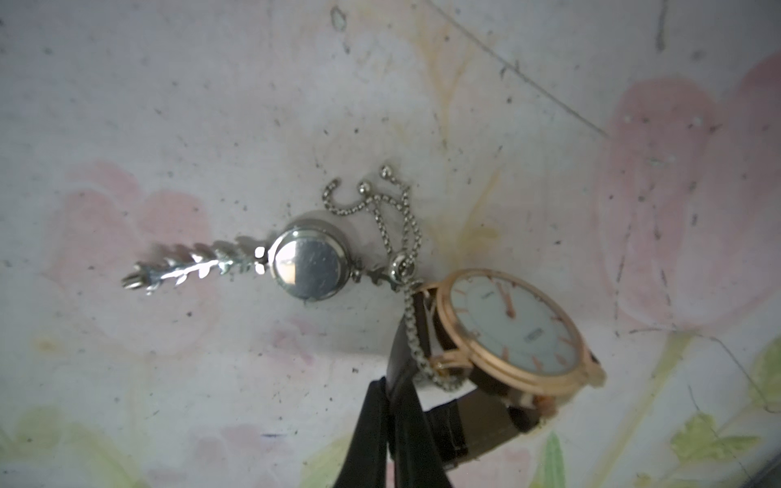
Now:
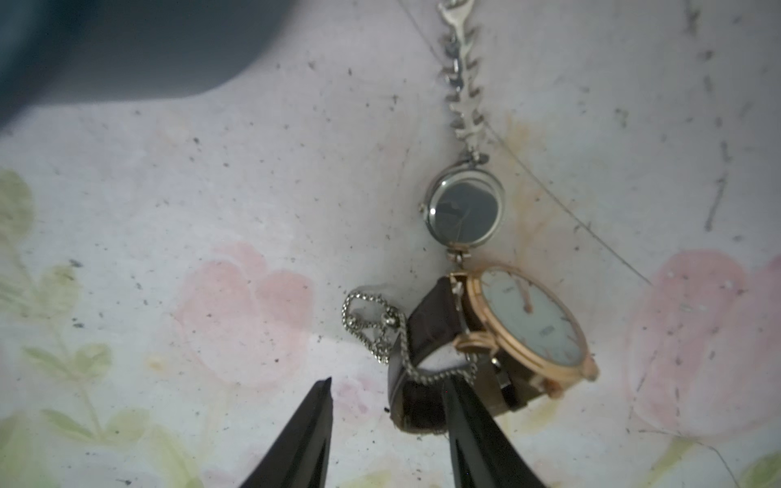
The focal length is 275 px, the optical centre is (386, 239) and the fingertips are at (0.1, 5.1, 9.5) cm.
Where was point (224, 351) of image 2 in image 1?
[124, 313]
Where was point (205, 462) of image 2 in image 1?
[144, 460]
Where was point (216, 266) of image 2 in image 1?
[80, 200]
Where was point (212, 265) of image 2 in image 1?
[74, 198]
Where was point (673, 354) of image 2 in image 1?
[649, 226]
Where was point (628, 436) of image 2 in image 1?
[619, 341]
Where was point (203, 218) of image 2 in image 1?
[44, 134]
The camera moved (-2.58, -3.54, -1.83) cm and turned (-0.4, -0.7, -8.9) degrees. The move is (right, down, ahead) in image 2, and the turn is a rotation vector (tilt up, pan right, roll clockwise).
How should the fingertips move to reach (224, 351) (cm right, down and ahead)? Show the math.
Same point in image 1: (124, 313)
Lens distortion: small
Without the rotation = (124, 313) rotated by (0.4, 0.7, 8.9) degrees = (123, 270)
Disparity in x = 123 - 224 = -101 px
Pixels from centre = 123 - 386 = -263 px
Depth = (focal length · move right - pixels from centre · move ahead) / disparity = (275 · (-2.58) - (-263) · (-1.83)) / (-101) = (-709.5 - 481.29) / (-101) = -1190.79 / (-101) = 11.8 cm
Right of the camera ≈ -7.0 cm
Down from the camera ≈ 4.5 cm
From the fingertips = (right, down, depth) - fingertips = (-7.0, 4.5, 11.8) - (0.1, 5.1, 9.5) = (-7.1, -0.6, 2.3) cm
Would the fingertips close on that exact spot? no
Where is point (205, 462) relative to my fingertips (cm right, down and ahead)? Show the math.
Same point in image 1: (144, 460)
Lens distortion: small
Without the rotation = (144, 460) rotated by (0.4, 0.7, 8.9) degrees = (121, 415)
Disparity in x = 121 - 205 = -84 px
Pixels from centre = 121 - 386 = -265 px
Depth = (focal length · move right - pixels from centre · move ahead) / disparity = (275 · (-2.58) - (-265) · (-1.83)) / (-84) = (-709.5 - 484.95) / (-84) = -1194.45 / (-84) = 14.2 cm
Right of the camera ≈ -9.4 cm
Down from the camera ≈ 10.8 cm
From the fingertips = (right, down, depth) - fingertips = (-9.4, 10.8, 14.2) - (0.1, 5.1, 9.5) = (-9.5, 5.7, 4.7) cm
Would the fingertips close on that exact spot? no
